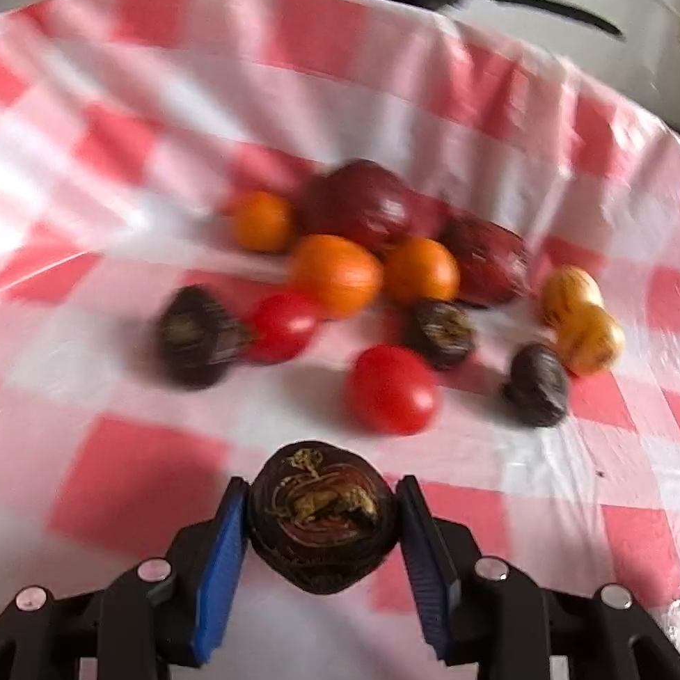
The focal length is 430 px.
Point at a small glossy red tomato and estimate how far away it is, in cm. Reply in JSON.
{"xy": [390, 385], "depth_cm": 16.1}
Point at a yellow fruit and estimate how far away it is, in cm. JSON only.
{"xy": [591, 338], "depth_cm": 20.9}
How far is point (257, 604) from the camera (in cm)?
11.9
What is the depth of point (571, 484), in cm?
17.5
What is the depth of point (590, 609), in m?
0.064
